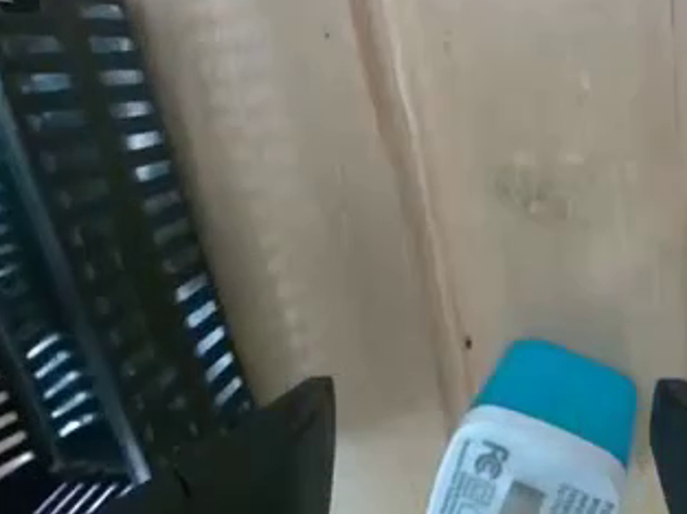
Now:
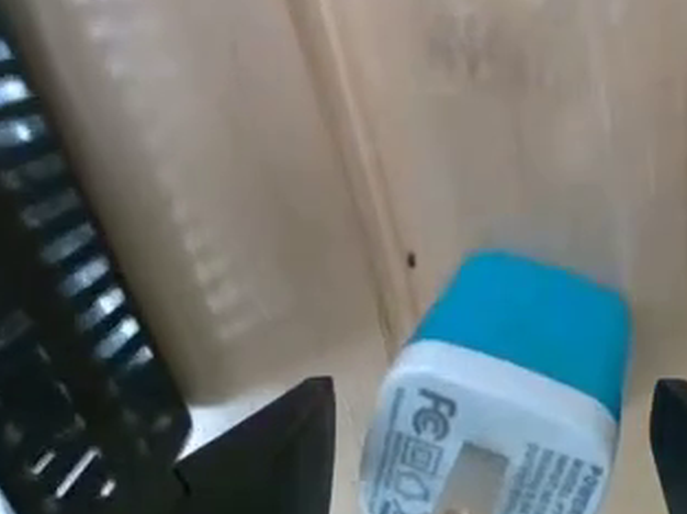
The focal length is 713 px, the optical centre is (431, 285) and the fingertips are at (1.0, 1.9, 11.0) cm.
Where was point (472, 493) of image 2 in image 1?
out of view
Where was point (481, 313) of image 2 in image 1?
[526, 385]
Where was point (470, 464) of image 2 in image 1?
[517, 497]
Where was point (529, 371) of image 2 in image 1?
[562, 430]
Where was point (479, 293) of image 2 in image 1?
[523, 370]
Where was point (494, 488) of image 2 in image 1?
out of view
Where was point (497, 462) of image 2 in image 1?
[536, 496]
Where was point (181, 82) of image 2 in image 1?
[299, 198]
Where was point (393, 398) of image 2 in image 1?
[462, 446]
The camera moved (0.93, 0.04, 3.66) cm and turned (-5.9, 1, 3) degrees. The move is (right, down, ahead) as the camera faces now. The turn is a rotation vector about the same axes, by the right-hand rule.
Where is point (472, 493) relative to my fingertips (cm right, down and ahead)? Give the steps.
In image 1: out of view, so can't triangulate
Depth ≈ 9.1 cm
Right of the camera = (x - centre x) × depth / focal length = (472 - 431) × 9.1 / 713 = 0.5 cm
Down from the camera = (y - centre y) × depth / focal length = (493 - 285) × 9.1 / 713 = 2.7 cm
From the fingertips = (right, down, depth) - fingertips = (0.5, 2.7, 9.1) - (1.0, 1.9, 11.0) = (-0.5, 0.8, -1.9) cm
Between the fingers? yes
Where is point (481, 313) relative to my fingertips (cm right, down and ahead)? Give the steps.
In image 1: (526, 385)
Lens distortion: small
Without the rotation = (526, 385) rotated by (5.9, -1, -3) degrees = (516, 306)
Disparity in x = 516 - 481 = 35 px
Pixels from centre = 516 - 431 = 85 px
Depth = (focal length × move right - pixels from centre × move ahead) / disparity = (713 × 0.93 - 85 × 3.66) / 35 = (663.09 - 311.1) / 35 = 351.99 / 35 = 10.1 cm
Right of the camera = (x - centre x) × depth / focal length = (481 - 431) × 10.1 / 713 = 0.7 cm
Down from the camera = (y - centre y) × depth / focal length = (313 - 285) × 10.1 / 713 = 0.4 cm
From the fingertips = (right, down, depth) - fingertips = (0.7, 0.4, 10.1) - (1.0, 1.9, 11.0) = (-0.3, -1.5, -0.9) cm
Between the fingers? maybe
